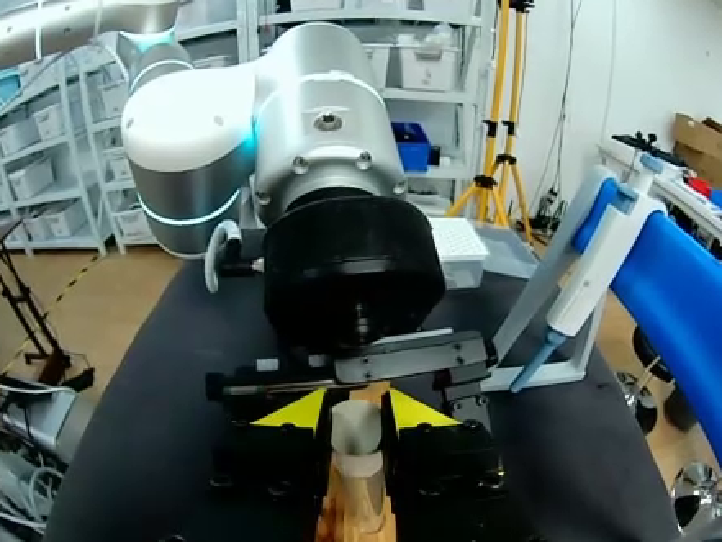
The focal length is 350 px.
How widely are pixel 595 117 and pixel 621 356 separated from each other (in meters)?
1.776

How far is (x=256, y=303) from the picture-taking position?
0.516 m

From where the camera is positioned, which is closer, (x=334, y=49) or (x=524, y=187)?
(x=334, y=49)

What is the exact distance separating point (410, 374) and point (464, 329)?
339 mm

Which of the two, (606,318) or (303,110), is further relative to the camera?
(606,318)

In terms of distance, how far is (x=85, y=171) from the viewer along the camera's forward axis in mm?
1968

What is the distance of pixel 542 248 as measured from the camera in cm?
214.1

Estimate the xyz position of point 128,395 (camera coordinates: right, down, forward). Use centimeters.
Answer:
(-30.0, 16.2, 35.2)

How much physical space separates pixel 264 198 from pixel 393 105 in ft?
6.992

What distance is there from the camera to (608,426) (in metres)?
0.307

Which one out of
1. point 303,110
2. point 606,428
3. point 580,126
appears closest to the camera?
point 303,110

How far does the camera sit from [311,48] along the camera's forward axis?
22.1 cm

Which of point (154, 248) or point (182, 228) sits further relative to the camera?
point (154, 248)

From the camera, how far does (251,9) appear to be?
1.274m

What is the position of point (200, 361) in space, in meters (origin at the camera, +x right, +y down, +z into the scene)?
(-0.212, 0.120, 0.413)

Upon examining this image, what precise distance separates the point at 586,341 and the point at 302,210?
0.377 metres

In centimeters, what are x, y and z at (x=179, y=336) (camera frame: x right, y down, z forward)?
(-26.4, 9.6, 44.7)

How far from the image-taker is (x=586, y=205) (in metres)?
0.242

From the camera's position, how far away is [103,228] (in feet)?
6.795

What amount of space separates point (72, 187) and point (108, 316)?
1.199 meters

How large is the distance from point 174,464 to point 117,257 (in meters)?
2.365

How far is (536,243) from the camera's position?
2.186m

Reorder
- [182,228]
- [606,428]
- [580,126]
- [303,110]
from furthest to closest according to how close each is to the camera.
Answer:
1. [580,126]
2. [606,428]
3. [182,228]
4. [303,110]
